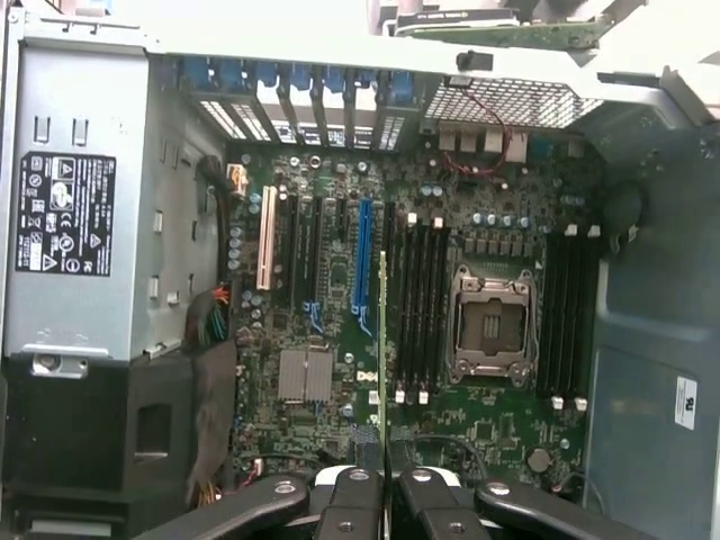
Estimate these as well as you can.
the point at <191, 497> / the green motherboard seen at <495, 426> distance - 24.9 cm
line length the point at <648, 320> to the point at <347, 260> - 23.4 cm
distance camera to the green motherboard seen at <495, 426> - 38.4 cm
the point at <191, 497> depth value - 27.8 cm
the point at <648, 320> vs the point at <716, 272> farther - the point at <648, 320>
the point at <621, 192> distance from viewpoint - 35.3 cm
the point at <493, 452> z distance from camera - 38.5 cm
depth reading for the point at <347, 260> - 38.0 cm
